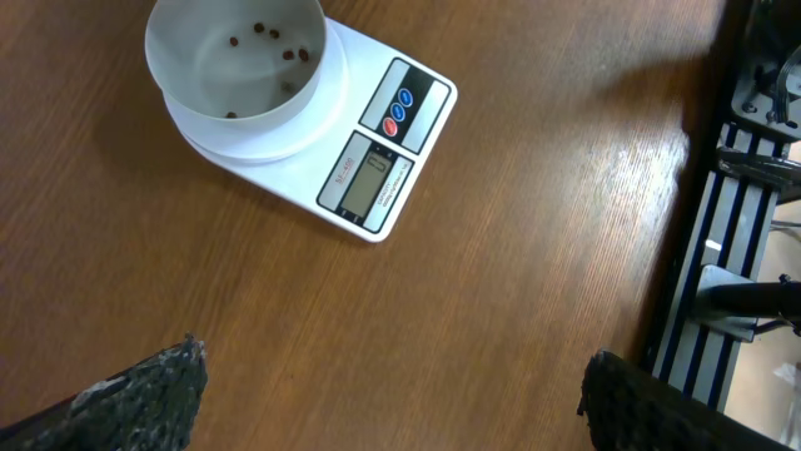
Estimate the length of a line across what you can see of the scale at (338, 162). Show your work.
Real span ≈ 15.2 cm
Edge pixels: (265, 188), (346, 28)
Apparent span = √((346 - 265)² + (188 - 28)²) = 179 px
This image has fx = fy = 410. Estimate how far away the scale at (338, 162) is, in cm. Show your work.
Distance = focal length × real span / apparent span = 410 × 15.2 / 179 = 34.8 cm
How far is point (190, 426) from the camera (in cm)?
9.0
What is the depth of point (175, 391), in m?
0.083
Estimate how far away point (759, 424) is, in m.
0.320
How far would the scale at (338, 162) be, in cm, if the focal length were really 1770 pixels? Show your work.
Distance = focal length × real span / apparent span = 1770 × 15.2 / 179 = 150.3 cm
